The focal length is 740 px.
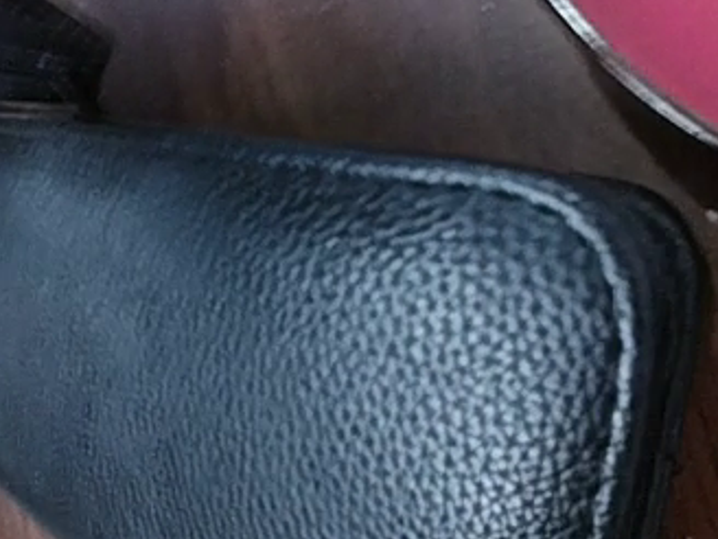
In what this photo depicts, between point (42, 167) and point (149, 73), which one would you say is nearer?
point (42, 167)

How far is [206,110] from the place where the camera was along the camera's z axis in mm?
168

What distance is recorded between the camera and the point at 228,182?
4.26 inches

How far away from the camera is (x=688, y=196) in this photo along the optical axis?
0.336 ft

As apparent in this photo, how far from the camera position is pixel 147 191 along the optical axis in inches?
4.77

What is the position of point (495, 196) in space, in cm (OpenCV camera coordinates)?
(1.5, -0.8, 8.1)

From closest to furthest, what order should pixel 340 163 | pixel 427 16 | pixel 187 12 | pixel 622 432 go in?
pixel 622 432 < pixel 340 163 < pixel 427 16 < pixel 187 12

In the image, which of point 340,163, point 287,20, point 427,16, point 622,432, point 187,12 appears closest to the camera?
point 622,432

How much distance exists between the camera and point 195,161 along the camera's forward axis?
0.114 m

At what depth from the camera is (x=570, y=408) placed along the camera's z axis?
0.075 meters

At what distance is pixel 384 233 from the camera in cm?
8.9

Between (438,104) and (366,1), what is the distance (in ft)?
0.095

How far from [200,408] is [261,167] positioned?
0.124ft

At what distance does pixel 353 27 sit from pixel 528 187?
7.7cm

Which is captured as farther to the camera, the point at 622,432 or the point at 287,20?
the point at 287,20

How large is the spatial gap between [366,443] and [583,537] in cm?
2.9

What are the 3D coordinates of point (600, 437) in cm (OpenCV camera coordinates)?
(2.5, 1.8, 7.3)

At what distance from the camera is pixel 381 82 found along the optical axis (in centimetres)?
13.8

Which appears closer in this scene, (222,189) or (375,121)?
(222,189)

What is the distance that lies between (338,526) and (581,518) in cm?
3.4

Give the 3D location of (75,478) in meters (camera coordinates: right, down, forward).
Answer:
(-0.059, 0.042, 0.142)

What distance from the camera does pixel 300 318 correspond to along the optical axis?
98 millimetres

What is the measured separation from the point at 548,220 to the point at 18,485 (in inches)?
5.83
